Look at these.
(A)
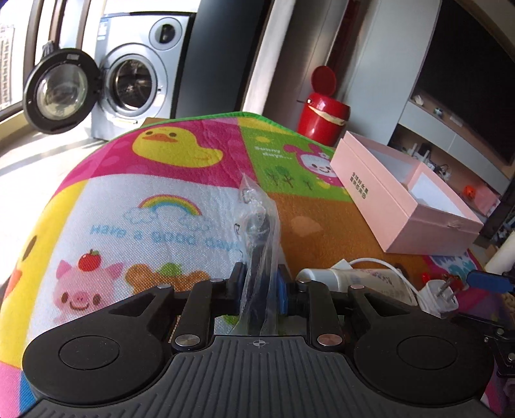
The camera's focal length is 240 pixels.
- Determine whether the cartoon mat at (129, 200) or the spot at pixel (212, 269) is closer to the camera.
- the spot at pixel (212, 269)
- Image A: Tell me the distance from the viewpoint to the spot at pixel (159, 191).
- 21.4 cm
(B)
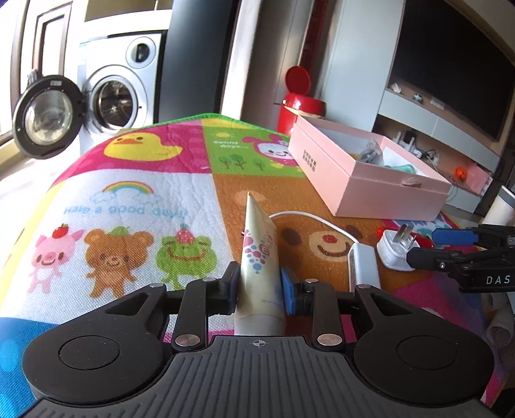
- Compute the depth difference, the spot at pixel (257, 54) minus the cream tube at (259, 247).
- 103.8 cm
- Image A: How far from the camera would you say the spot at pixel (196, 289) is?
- 9.6 cm
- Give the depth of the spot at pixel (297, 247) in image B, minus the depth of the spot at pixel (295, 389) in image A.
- 16.8 cm
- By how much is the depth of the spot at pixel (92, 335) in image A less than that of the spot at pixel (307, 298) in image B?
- 4.9 cm
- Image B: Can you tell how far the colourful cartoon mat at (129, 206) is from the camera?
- 20.3 cm
